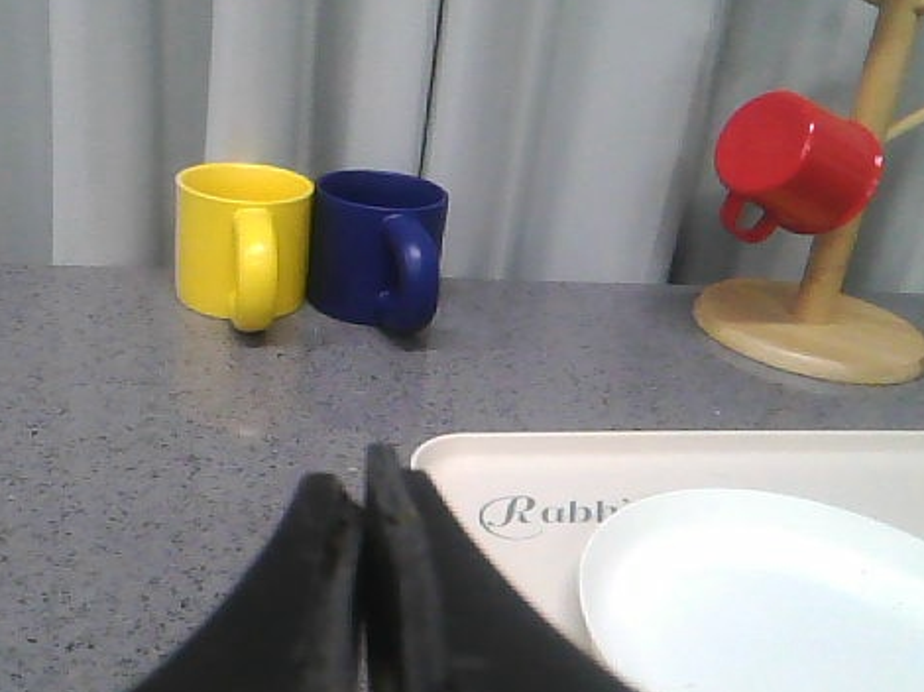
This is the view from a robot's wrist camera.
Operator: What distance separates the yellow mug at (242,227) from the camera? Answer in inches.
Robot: 22.5 in
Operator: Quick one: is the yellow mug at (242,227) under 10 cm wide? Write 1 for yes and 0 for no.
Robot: 1
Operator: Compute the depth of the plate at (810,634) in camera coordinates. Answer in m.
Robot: 0.385 m
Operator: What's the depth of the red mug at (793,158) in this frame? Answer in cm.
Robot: 55.6 cm
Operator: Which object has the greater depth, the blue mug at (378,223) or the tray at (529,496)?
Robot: The blue mug
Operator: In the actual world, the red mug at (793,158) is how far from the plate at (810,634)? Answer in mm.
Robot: 285 mm
